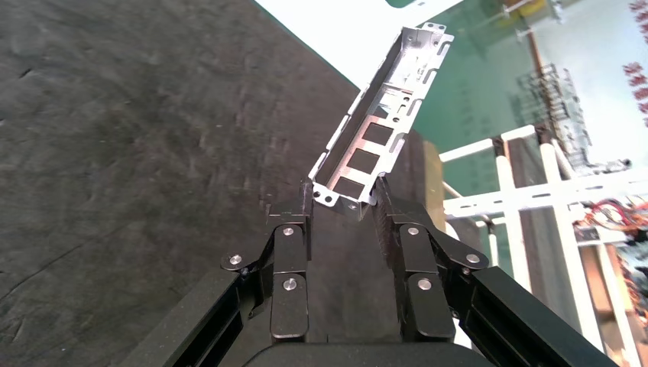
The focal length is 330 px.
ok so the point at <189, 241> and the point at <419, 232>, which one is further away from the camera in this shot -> point at <189, 241>
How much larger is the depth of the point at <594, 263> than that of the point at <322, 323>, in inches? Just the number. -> 40.1
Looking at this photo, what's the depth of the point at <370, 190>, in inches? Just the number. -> 6.5
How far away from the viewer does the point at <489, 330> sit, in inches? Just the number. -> 3.8
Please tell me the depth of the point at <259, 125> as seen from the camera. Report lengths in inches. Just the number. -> 8.5
